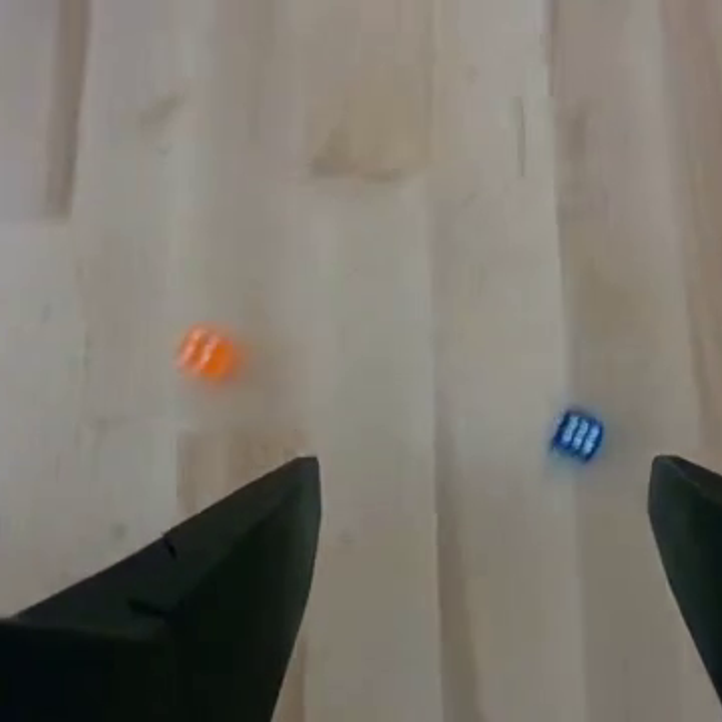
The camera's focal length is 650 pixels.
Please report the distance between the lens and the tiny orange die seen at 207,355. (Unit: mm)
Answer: approximately 225 mm
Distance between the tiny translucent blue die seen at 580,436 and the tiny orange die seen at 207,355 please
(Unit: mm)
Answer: approximately 131 mm
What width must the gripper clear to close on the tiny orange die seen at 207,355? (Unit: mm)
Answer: approximately 23 mm
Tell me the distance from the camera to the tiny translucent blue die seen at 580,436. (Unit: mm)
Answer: approximately 218 mm
